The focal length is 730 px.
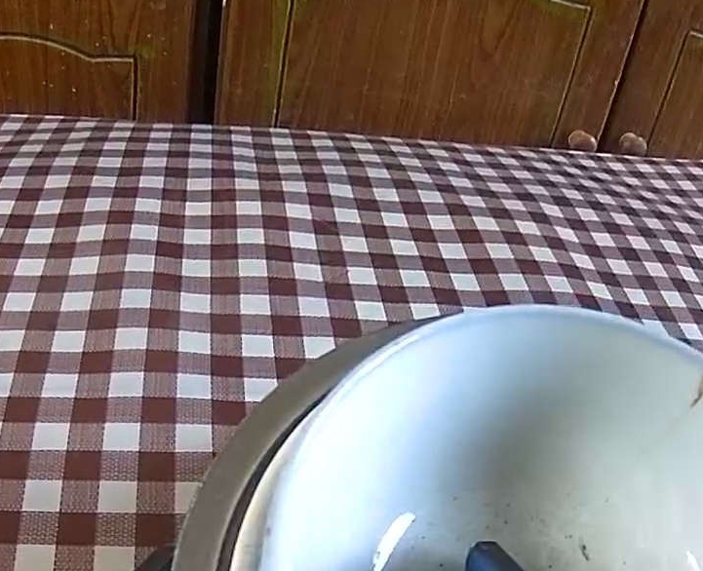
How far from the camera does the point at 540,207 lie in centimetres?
50.3

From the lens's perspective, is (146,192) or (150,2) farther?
(150,2)

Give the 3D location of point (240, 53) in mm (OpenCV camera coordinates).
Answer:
(-95, -206, 609)

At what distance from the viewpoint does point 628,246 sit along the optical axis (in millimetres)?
488

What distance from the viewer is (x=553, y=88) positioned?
646mm

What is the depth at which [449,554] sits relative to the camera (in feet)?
0.470

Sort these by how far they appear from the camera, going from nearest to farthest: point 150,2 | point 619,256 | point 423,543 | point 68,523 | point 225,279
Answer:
point 423,543 → point 68,523 → point 225,279 → point 619,256 → point 150,2

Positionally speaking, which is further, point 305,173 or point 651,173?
point 651,173

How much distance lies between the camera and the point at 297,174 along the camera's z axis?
1.580 feet

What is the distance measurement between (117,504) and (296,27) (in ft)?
1.513

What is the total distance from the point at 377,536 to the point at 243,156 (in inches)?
15.57

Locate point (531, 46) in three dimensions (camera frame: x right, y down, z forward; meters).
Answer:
(0.163, -0.221, 0.623)

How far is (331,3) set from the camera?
59.0cm

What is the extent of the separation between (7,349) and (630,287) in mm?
369

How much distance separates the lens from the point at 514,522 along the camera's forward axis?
0.152 metres

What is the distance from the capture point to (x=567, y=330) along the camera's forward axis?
0.153 metres

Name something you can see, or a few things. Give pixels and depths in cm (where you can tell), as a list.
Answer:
- steel plate (197, 566)
- white bowl (551, 469): 15.7 cm

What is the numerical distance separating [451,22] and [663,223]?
0.817 ft
